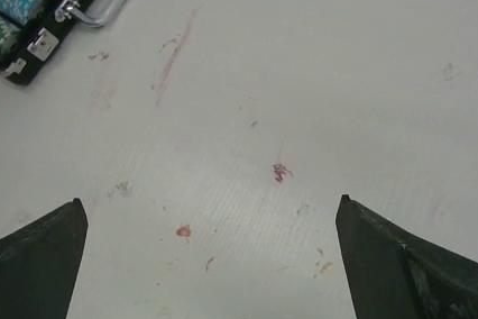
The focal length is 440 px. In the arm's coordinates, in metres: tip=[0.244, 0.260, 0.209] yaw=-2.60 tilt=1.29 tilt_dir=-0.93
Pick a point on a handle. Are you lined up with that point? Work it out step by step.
Handle: at (70, 9)
Where the gripper would land if lowered vertically: (305, 281)
Error right in the image ≈ -0.214 m
Error up in the image ≈ 0.276 m
Image right, in the arm's axes = (cos(yaw), sin(yaw)) = (cos(-2.60), sin(-2.60)) = (-0.857, -0.516)
Image up, in the arm's axes = (-sin(yaw), cos(yaw)) = (0.516, -0.857)
Move = error right · image right + error up · image up = -0.214 · (-0.857, -0.516) + 0.276 · (0.516, -0.857) = (0.326, -0.126) m
Target = tip + move = (0.244, 0.260) + (0.326, -0.126) = (0.570, 0.134) m
Distance to move = √(0.326² + (-0.126)²) = 0.350 m
Lined up (within 0.02 m)? 0.350 ≥ 0.02, so no
